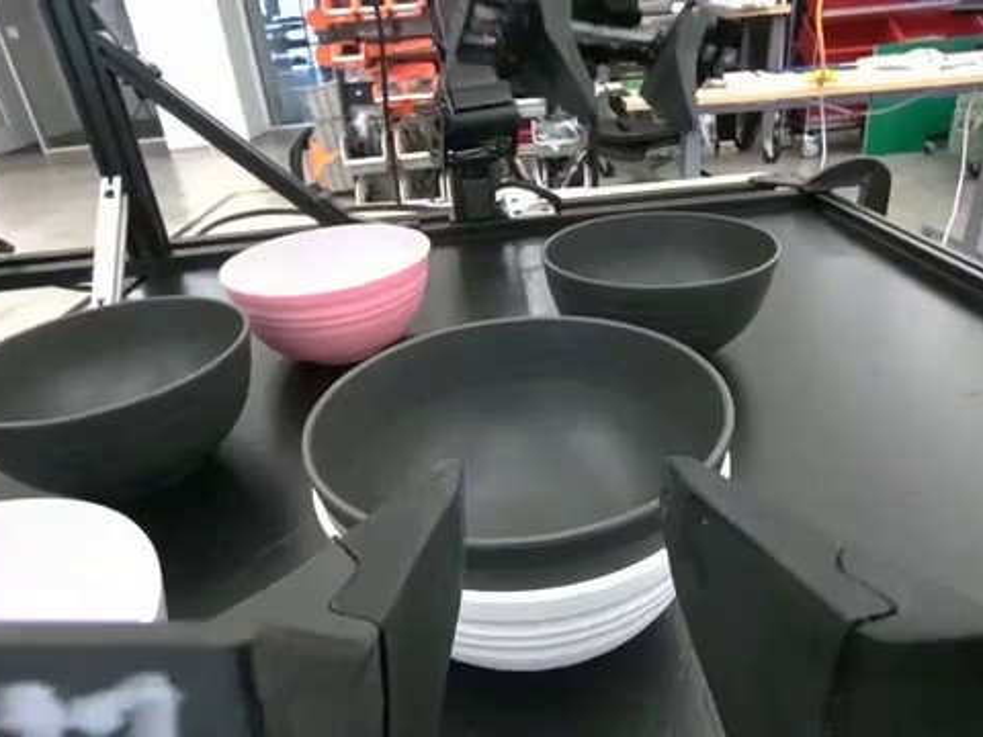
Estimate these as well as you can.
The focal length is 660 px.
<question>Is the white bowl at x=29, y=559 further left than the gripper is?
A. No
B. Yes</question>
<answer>B.</answer>
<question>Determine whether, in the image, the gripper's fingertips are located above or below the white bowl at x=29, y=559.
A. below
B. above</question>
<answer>B.</answer>
